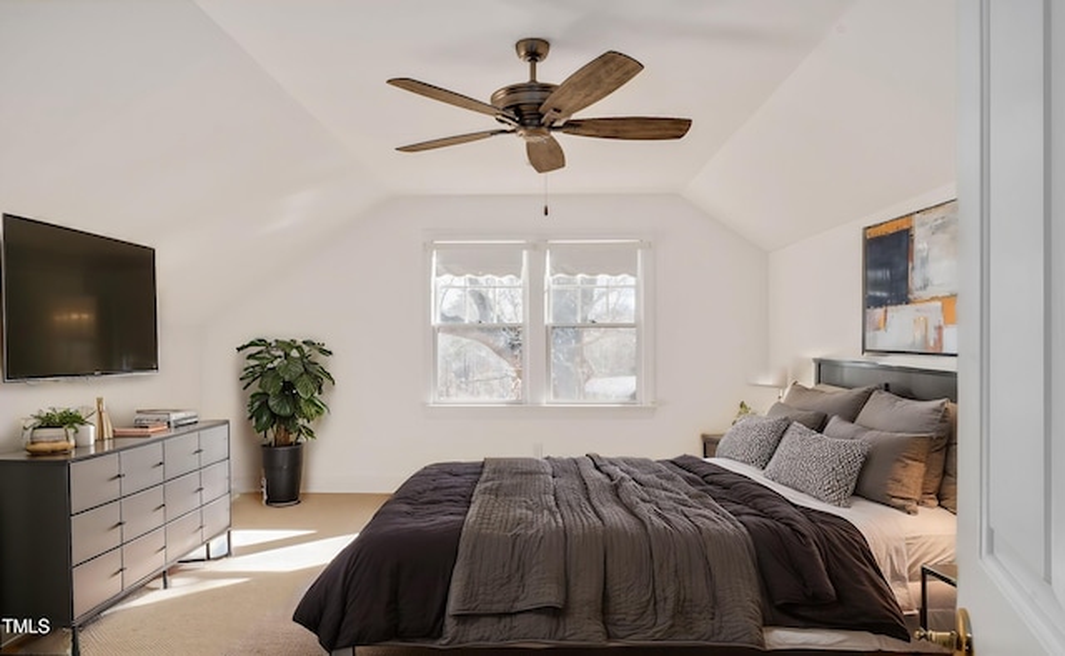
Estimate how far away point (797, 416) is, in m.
3.963
